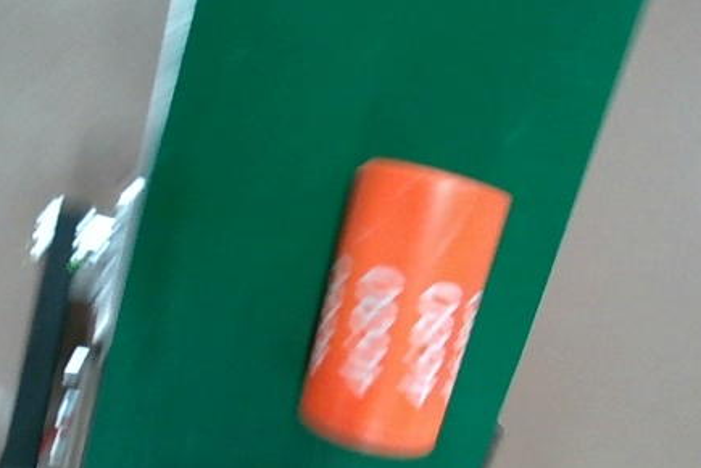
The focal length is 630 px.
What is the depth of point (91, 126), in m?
0.239
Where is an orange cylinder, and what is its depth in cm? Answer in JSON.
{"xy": [423, 228], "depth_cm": 19.0}
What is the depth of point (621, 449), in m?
0.366
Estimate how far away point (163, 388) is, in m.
0.205
